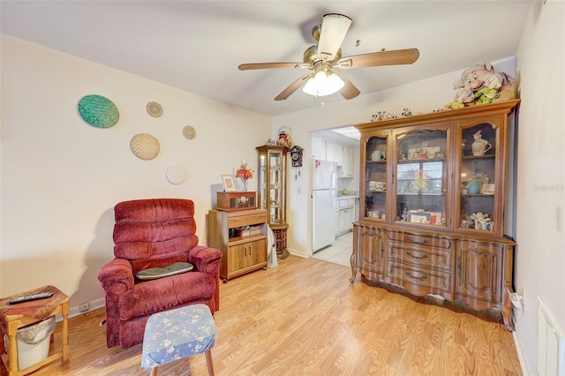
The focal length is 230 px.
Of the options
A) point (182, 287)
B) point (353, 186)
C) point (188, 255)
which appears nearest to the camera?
point (182, 287)

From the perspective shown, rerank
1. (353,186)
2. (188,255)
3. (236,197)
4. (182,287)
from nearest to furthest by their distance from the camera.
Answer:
(182,287)
(188,255)
(236,197)
(353,186)

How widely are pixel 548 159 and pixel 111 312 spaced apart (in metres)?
2.89

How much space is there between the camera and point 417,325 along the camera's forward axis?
205cm

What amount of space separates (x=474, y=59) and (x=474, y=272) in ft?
6.60

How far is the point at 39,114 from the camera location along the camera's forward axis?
205 centimetres

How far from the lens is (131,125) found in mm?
2568

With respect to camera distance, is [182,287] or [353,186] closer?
[182,287]

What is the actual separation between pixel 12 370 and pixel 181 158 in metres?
2.20

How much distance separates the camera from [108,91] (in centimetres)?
240

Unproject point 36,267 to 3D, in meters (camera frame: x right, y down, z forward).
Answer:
(-2.16, 0.70, 2.04)

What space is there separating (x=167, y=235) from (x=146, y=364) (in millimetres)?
1350

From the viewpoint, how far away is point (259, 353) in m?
1.73

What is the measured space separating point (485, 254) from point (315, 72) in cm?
219

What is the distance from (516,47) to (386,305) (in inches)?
104

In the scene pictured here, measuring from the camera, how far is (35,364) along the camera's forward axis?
5.05ft

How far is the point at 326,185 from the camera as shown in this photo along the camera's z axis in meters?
4.25

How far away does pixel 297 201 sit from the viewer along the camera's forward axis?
13.2ft

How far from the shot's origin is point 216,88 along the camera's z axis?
290 cm

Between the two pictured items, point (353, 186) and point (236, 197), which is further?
point (353, 186)

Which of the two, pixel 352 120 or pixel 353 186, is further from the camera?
pixel 353 186

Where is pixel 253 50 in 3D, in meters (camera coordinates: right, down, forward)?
(-0.26, -1.23, 2.08)

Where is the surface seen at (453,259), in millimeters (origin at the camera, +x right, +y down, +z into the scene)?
(1641, 691, 2232)
